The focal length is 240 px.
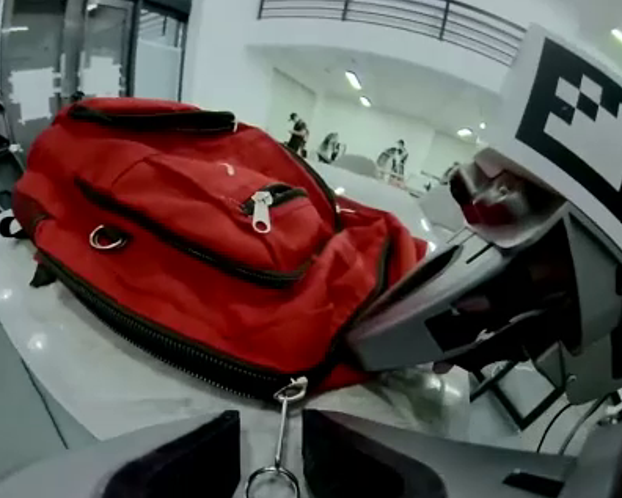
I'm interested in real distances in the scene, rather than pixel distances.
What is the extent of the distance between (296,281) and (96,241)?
165mm

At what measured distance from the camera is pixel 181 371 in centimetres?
10.6

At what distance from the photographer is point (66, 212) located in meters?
0.140

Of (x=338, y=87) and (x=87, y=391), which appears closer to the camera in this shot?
(x=87, y=391)

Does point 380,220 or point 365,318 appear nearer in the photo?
point 365,318

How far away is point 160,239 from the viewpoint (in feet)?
0.512

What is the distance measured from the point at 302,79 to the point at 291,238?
5877mm

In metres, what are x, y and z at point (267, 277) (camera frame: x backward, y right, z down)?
(-0.159, -0.029, 0.019)

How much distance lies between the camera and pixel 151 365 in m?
0.103

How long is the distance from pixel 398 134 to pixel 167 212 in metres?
5.597

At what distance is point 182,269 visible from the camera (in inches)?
5.91

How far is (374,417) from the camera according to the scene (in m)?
0.115

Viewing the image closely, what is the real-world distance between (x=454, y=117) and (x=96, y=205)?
222.74 inches

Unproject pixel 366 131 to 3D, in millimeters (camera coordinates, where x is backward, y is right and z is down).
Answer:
(-5033, 1215, -2520)

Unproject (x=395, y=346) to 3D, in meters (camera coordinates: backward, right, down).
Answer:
(-0.114, 0.045, 0.048)

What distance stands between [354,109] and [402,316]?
575.9cm

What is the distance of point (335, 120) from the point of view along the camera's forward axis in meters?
5.148

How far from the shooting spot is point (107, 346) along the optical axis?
102 millimetres

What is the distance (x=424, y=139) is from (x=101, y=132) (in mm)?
5634

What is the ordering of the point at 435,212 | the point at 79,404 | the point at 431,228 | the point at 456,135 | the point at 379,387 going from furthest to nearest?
1. the point at 456,135
2. the point at 435,212
3. the point at 431,228
4. the point at 379,387
5. the point at 79,404

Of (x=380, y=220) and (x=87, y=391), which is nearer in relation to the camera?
(x=87, y=391)

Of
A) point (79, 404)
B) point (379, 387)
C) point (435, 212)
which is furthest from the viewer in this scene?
point (435, 212)

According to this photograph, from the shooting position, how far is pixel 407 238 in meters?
0.267
